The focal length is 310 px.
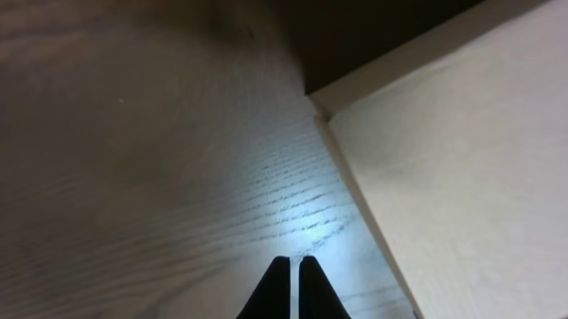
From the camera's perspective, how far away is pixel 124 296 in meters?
0.243

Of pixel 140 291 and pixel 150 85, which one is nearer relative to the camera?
pixel 150 85

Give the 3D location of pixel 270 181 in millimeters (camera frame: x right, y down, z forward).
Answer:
(-10, 16, 222)

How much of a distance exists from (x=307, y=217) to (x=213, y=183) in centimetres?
7.3

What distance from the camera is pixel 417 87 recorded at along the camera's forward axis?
0.351ft

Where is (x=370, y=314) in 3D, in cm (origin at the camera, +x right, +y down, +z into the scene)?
(7.4, 13.2, 25.7)

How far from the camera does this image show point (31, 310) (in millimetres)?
244

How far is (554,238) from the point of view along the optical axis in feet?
0.404

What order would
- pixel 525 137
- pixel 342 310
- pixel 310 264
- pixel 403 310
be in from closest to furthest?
pixel 342 310 < pixel 310 264 < pixel 525 137 < pixel 403 310

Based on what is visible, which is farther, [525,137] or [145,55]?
[145,55]

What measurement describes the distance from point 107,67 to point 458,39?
19.7cm

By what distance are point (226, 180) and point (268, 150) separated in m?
0.037

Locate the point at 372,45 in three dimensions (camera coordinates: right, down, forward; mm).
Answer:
(58, -74, 199)

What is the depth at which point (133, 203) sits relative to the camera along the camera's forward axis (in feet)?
0.732

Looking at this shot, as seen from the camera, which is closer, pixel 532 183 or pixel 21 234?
pixel 532 183

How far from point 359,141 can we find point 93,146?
0.185 metres

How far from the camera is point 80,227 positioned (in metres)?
0.227

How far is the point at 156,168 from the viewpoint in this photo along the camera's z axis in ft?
0.710

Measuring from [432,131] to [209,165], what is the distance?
0.151 meters

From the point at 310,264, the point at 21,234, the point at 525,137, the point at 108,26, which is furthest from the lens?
the point at 21,234

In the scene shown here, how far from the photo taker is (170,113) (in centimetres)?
20.7

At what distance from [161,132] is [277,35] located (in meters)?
0.100

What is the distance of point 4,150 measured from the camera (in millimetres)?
210
